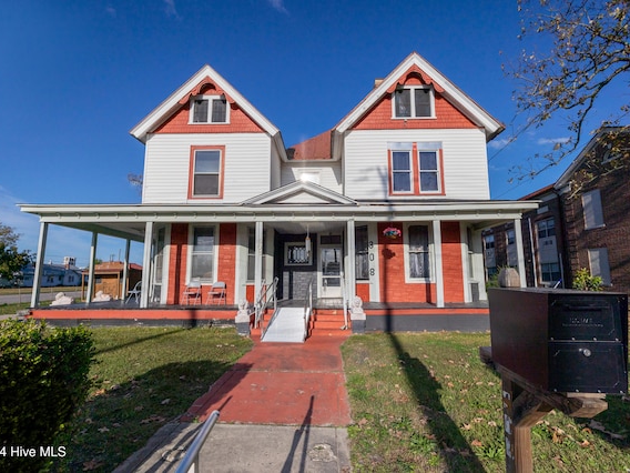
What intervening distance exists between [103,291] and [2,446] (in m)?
15.1

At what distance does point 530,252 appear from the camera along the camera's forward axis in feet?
70.0

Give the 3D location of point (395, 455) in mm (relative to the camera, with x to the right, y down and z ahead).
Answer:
(834, 2265, 3145)

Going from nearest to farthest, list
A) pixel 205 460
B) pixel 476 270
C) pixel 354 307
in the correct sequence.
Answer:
pixel 205 460
pixel 354 307
pixel 476 270

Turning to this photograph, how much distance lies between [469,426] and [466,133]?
10.8 metres

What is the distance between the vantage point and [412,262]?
434 inches

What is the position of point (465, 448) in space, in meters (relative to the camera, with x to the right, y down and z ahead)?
(1.62, 2.27, 3.25)

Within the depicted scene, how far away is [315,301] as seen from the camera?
1089 centimetres

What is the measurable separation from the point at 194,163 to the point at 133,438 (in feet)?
33.2

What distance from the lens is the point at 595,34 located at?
6.26 m

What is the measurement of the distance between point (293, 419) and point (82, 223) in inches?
423

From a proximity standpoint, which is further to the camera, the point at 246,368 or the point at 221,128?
the point at 221,128

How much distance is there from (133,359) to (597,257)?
21914 millimetres

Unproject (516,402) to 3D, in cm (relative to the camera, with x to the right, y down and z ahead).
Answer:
(133, 109, 198)

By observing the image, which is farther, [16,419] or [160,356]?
[160,356]

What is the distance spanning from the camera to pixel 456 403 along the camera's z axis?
4266 mm

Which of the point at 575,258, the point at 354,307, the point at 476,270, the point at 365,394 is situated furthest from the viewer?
the point at 575,258

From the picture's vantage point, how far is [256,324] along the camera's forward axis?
8.90 m

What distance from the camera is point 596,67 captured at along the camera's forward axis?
6.48 m

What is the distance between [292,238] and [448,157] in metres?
6.71

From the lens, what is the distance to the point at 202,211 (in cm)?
993

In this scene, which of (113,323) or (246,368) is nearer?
(246,368)

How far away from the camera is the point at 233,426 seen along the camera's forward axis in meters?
3.82
